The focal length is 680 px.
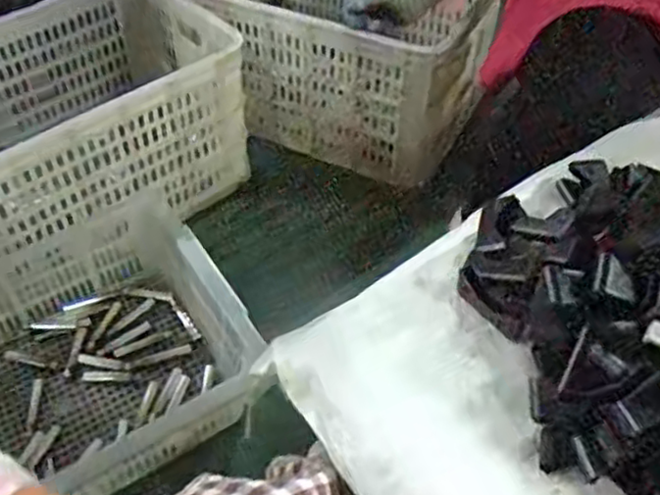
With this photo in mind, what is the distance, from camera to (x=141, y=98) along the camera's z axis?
0.941 metres

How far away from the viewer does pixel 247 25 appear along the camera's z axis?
1127 mm

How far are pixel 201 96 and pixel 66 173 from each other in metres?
0.241

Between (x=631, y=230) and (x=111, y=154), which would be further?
(x=111, y=154)

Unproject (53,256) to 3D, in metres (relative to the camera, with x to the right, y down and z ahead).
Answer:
(-0.409, 0.013, 0.969)

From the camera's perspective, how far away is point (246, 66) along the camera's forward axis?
3.865ft

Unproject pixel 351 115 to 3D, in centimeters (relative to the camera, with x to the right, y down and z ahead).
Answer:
(3.7, -23.5, 119.7)

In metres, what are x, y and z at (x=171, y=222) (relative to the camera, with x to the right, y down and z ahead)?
(-0.253, -0.039, 1.059)

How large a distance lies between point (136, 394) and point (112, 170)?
0.329m

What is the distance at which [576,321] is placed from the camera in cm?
47.8

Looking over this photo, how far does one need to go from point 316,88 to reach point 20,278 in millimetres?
586

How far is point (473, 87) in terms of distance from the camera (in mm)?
1209

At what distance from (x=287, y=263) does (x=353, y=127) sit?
0.893 feet

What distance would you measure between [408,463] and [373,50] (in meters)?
0.761

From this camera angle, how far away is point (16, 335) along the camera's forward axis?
0.959 m

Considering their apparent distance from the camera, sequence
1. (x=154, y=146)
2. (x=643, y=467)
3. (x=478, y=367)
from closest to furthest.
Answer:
(x=643, y=467) → (x=478, y=367) → (x=154, y=146)

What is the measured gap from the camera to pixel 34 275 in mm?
962

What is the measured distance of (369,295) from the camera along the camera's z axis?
1.774ft

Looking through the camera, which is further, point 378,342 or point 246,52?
point 246,52

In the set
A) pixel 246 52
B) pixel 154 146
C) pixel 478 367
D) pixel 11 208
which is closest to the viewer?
pixel 478 367

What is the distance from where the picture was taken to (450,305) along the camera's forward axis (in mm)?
530

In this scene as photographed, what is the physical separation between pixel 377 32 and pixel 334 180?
0.917 ft

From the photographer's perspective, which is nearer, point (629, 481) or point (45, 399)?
point (629, 481)
